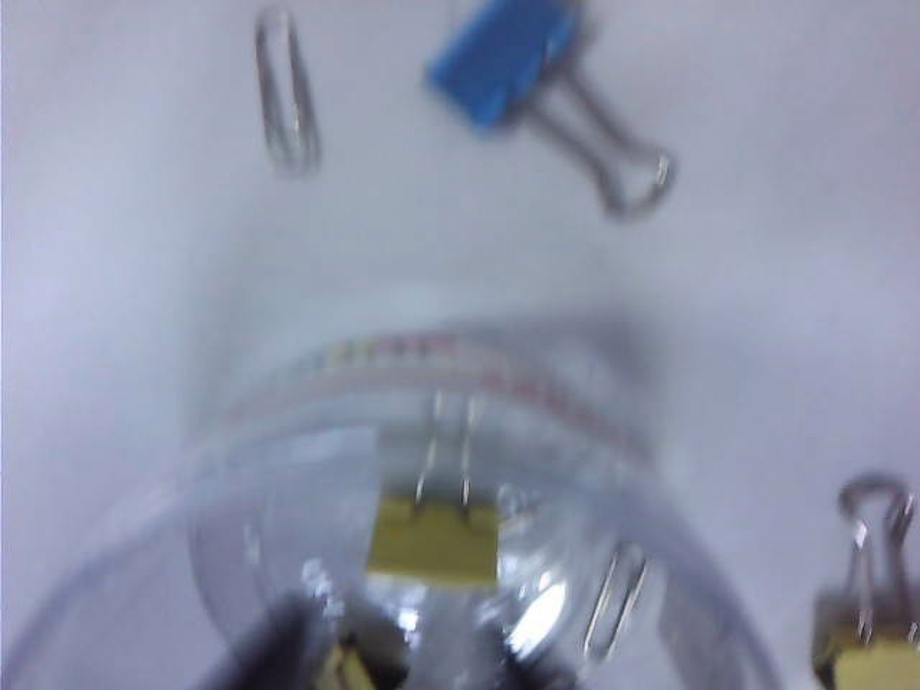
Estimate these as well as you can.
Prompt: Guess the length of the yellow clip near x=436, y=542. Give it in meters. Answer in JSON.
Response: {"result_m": 0.025}

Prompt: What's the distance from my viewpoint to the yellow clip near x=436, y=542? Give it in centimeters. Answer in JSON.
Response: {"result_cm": 12.9}

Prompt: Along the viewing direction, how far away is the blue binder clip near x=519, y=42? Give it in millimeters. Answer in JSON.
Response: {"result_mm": 115}

